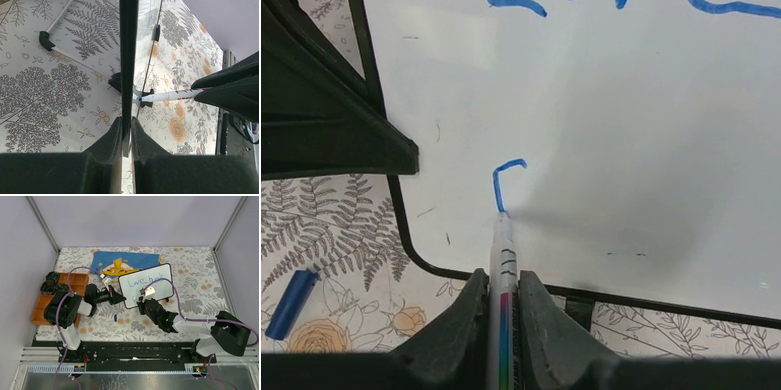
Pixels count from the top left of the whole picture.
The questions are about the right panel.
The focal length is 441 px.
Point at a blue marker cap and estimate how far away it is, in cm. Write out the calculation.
Position in the image: (292, 305)
Opposite edges: (273, 338), (309, 269)
Size in pixels = sqrt((309 - 273)^2 + (338 - 269)^2) = 78 px
Physical size: about 4.3 cm
Distance = focal length * physical size / size in pixels = 441 * 4.3 / 78 = 24.3 cm
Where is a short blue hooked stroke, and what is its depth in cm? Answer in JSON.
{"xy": [496, 185], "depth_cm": 19.6}
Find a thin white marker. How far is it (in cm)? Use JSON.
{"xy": [501, 245], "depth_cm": 17.2}
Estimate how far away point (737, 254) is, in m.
0.185
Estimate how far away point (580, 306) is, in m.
0.227
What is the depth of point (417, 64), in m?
0.171
